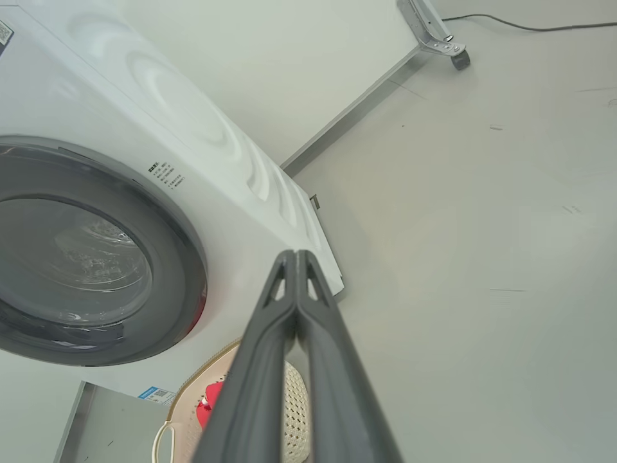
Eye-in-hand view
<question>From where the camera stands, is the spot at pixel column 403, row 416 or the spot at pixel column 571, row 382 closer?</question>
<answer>The spot at pixel column 571, row 382.</answer>
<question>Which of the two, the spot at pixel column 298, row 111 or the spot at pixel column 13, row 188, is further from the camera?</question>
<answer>The spot at pixel column 298, row 111.</answer>
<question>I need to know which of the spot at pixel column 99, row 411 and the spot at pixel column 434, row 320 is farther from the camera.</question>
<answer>The spot at pixel column 99, row 411.</answer>
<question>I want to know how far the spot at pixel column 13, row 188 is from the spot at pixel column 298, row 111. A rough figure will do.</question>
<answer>0.85 m.</answer>
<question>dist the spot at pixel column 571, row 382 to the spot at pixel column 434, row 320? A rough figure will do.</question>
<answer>0.19 m.</answer>
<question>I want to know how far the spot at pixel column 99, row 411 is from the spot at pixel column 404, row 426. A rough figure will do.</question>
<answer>1.27 m.</answer>
